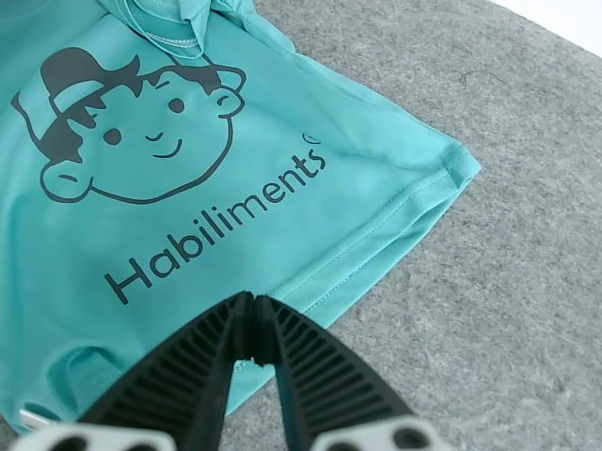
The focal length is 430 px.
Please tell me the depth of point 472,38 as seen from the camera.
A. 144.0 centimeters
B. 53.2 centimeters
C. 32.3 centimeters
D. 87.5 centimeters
C.
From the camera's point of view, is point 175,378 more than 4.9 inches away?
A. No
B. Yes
A.
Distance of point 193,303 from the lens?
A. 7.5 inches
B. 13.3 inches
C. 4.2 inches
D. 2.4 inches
A.
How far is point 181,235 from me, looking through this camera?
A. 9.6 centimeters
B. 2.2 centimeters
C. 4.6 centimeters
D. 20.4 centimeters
D.
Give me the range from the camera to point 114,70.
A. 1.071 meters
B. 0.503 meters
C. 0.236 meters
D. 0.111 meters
C.
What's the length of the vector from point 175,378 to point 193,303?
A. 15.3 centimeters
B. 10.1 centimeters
B.
